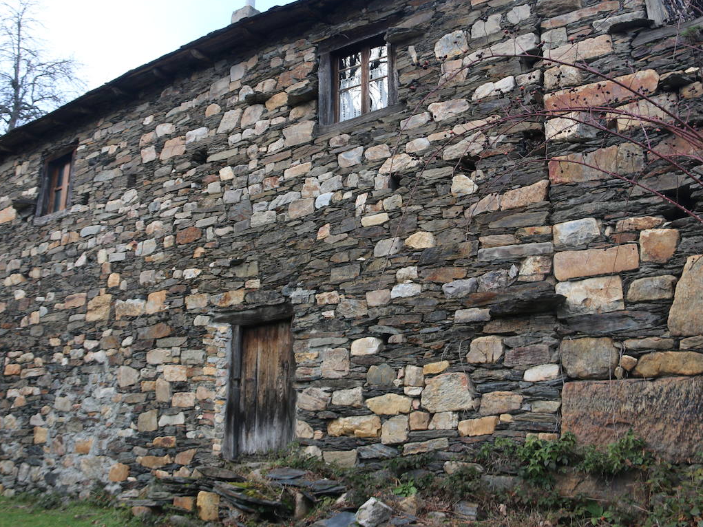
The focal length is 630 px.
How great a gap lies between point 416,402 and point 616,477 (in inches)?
57.9

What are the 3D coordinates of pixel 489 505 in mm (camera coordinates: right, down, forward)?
(924, 1616, 4232)

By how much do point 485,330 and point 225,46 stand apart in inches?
172

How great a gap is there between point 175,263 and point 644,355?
15.3 ft

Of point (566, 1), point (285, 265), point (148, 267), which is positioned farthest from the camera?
point (148, 267)

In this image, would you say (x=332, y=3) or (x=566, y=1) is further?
(x=332, y=3)

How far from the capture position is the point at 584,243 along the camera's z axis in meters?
4.45

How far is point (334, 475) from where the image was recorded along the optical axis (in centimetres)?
500

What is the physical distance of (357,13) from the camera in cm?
608

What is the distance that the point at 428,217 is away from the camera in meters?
5.13

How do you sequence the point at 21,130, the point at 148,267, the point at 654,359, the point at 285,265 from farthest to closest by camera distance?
the point at 21,130, the point at 148,267, the point at 285,265, the point at 654,359

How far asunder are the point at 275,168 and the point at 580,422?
144 inches

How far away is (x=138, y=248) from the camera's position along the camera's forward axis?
7104 mm

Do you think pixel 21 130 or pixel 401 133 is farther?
pixel 21 130

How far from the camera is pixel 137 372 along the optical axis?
670cm

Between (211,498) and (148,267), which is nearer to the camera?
(211,498)

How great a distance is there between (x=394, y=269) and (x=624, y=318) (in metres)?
1.79

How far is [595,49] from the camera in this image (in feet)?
15.5

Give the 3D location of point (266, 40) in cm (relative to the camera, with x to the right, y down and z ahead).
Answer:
(-92, -241, 670)

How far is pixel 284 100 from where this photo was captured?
636 centimetres

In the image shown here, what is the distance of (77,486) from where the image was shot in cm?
685

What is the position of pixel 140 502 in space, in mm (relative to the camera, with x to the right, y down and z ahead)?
(-2005, 2266, 5946)

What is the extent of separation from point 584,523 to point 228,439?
3322 millimetres
